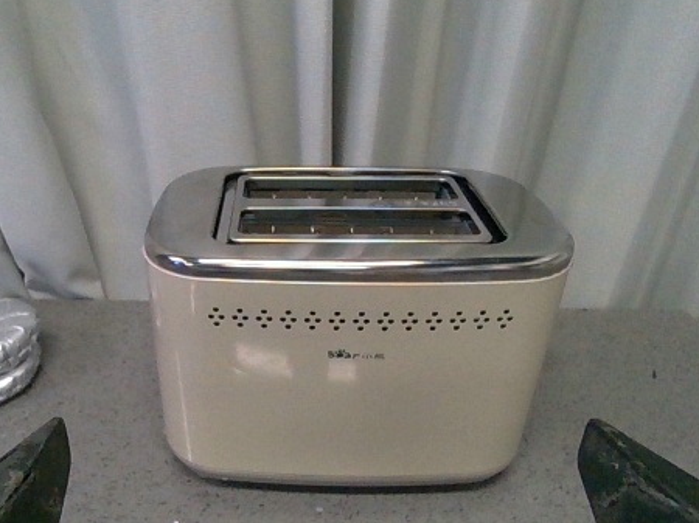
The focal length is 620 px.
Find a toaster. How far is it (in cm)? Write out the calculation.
Position in the image: (362, 368)
Endpoints: (154, 323), (550, 331)
Size in pixels = √((550 - 154)² + (331 - 323)²) = 396 px
Real size ≈ 22.9 cm
Depth = focal length × real size / size in pixels = 620 × 22.9 / 396 = 35.9 cm
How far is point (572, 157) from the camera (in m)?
0.593
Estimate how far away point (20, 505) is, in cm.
8.1
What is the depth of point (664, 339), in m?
0.578
